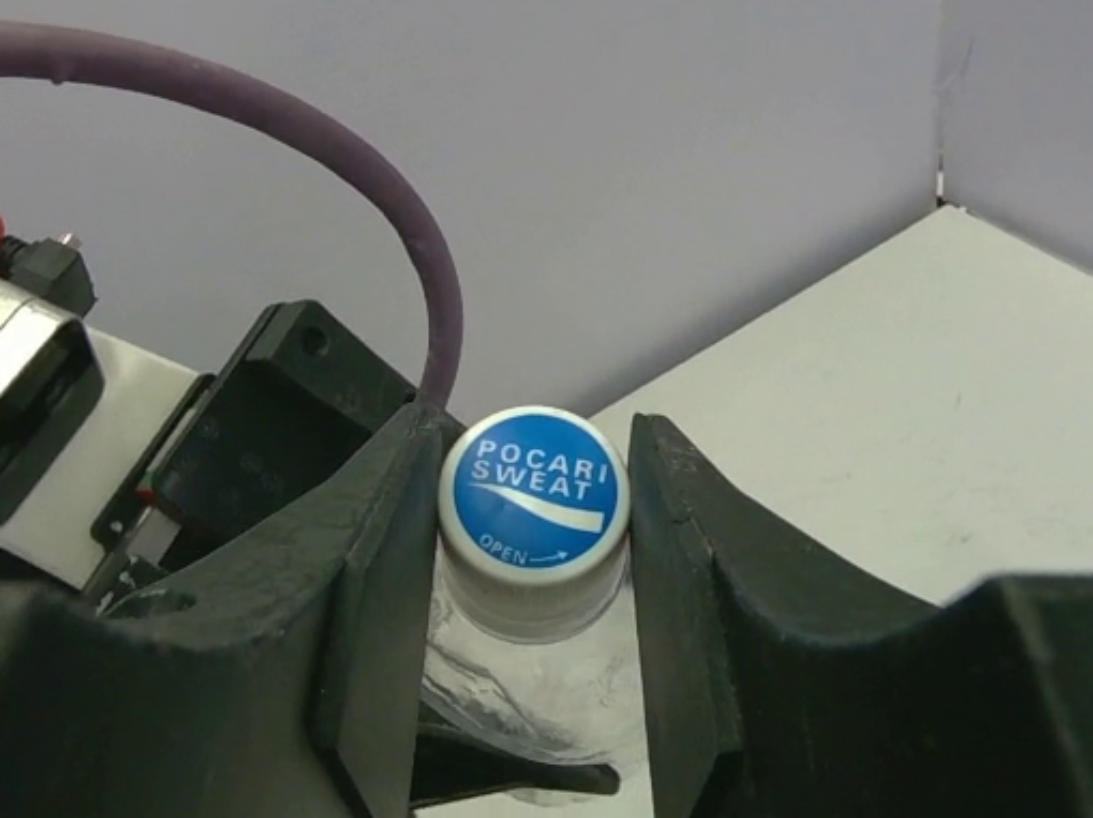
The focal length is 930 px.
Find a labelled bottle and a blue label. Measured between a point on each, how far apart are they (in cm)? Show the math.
Labelled bottle: pixel (530, 677), depth ≈ 16.9 cm
Blue label: pixel (536, 472), depth ≈ 13.8 cm
Gap across the image ≈ 4.3 cm
Depth gap = 16.9 − 13.8 = 3.1 cm
Straight-line distance = √(gap across the image² + depth gap²) = √(4.3² + 3.1²) = 5.3 cm
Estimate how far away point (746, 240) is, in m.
0.83
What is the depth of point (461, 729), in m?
0.20
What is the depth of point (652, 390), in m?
0.84
